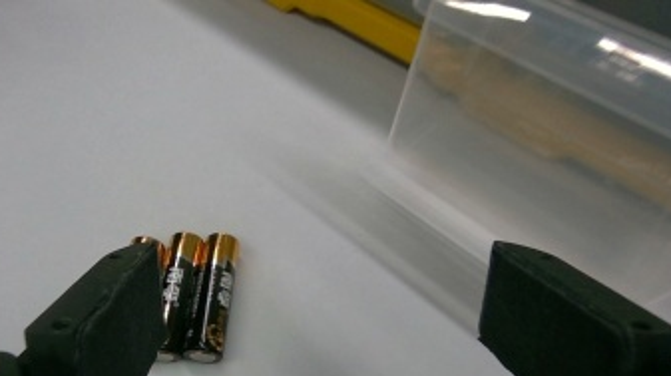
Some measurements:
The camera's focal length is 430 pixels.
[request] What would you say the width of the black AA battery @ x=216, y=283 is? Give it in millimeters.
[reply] 13 millimeters
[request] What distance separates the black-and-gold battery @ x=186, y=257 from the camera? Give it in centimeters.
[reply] 16.9 centimeters
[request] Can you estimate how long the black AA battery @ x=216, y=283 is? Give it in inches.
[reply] 2.0 inches
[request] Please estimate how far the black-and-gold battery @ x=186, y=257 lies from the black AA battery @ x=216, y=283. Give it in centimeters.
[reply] 1.6 centimeters
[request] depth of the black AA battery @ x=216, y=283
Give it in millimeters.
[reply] 164 millimeters
